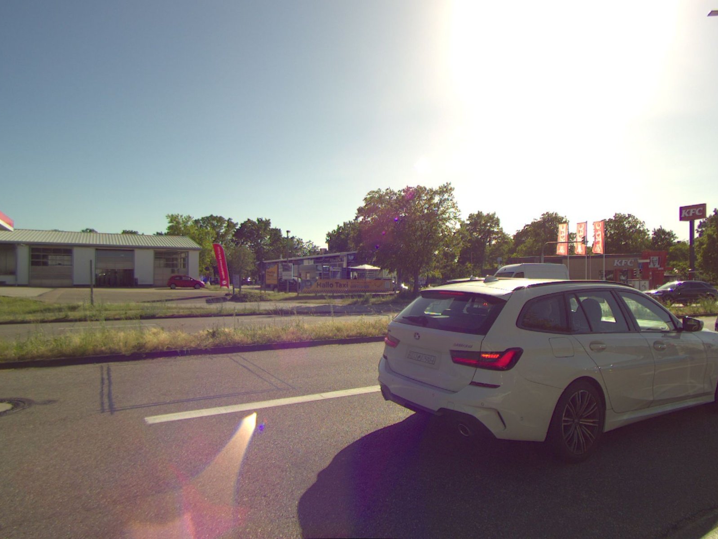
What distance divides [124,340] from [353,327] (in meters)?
4.73

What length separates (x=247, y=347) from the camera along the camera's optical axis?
342 inches

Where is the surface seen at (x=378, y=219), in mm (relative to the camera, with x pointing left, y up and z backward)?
(-1397, 3494, -32361)

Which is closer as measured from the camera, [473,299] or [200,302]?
[473,299]

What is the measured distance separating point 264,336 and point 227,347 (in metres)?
0.86

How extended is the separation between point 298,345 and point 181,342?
219 centimetres

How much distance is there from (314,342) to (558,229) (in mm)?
56140

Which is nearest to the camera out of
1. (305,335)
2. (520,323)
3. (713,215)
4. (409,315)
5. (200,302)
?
(520,323)

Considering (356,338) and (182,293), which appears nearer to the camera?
(356,338)

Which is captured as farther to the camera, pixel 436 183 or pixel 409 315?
pixel 436 183

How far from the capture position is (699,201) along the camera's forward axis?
257 feet

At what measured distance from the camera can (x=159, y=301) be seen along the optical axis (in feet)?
77.8

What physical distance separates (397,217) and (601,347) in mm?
29458

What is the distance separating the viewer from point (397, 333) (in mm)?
4068

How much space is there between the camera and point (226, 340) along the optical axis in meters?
8.64

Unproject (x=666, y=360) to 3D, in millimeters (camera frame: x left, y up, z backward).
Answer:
(-3005, -852, -4330)

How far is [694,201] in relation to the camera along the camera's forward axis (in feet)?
259

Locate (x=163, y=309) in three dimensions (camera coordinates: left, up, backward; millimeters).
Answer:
(8764, -1725, -19707)

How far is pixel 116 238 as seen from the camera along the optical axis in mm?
52150

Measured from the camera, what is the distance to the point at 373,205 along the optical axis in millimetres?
32129

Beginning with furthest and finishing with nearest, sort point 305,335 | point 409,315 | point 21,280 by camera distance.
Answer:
point 21,280
point 305,335
point 409,315

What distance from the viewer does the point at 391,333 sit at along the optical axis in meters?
4.21

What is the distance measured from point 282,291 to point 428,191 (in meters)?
13.1
